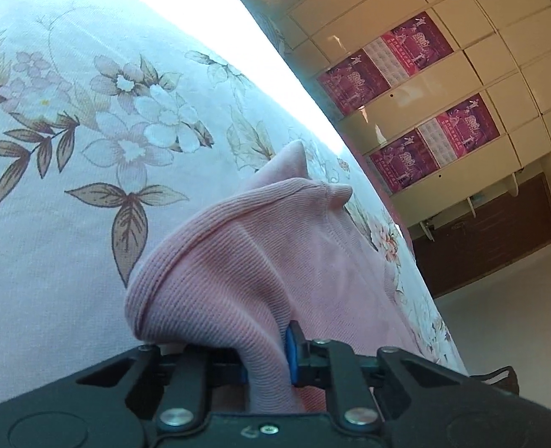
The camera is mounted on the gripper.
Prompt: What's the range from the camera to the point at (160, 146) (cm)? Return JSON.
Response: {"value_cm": 16.8}

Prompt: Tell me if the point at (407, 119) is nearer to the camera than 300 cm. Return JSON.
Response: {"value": true}

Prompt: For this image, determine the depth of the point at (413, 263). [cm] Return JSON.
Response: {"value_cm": 50.9}

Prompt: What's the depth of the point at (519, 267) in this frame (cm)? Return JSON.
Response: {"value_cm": 269.5}

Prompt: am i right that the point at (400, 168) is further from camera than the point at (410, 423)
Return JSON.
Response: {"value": true}

